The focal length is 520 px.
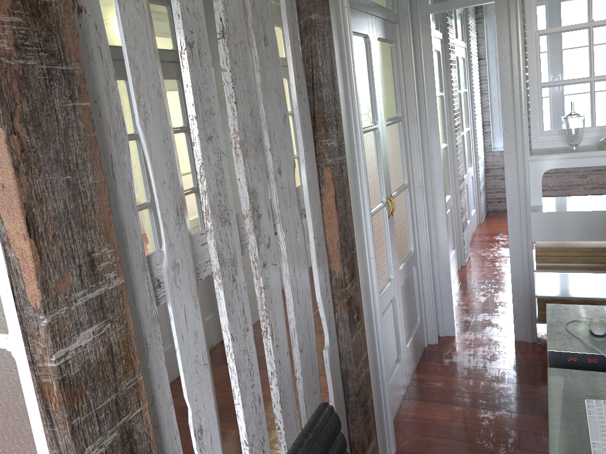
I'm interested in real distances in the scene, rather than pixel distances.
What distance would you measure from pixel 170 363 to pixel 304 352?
195cm

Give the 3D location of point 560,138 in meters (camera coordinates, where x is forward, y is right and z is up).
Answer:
(3.35, 1.66, 0.57)

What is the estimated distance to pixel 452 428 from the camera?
2684mm

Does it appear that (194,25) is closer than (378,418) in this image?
Yes

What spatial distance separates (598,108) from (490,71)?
3.68m

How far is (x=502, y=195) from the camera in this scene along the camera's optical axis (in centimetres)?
687

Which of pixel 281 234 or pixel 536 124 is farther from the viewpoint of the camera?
pixel 536 124

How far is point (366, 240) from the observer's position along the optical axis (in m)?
2.30

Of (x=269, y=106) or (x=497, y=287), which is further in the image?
(x=497, y=287)

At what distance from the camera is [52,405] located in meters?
0.89

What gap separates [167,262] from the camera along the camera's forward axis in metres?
1.18

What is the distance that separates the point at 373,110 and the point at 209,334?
6.98ft

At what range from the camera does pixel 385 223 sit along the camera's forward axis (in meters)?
2.81

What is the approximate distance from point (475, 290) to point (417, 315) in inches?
46.8

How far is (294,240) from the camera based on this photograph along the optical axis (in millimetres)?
1769

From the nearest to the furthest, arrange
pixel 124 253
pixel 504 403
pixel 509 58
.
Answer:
1. pixel 124 253
2. pixel 504 403
3. pixel 509 58

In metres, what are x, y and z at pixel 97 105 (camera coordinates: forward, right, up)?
(0.99, -0.39, 0.23)

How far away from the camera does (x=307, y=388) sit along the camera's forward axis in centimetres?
184

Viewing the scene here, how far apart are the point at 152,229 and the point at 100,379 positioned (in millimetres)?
2509

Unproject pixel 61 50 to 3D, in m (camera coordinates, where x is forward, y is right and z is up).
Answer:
(0.87, -0.41, 0.30)

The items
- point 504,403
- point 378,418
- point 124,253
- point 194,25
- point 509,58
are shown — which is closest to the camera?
point 124,253

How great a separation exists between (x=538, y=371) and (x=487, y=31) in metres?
4.89

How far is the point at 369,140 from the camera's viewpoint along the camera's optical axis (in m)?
2.60
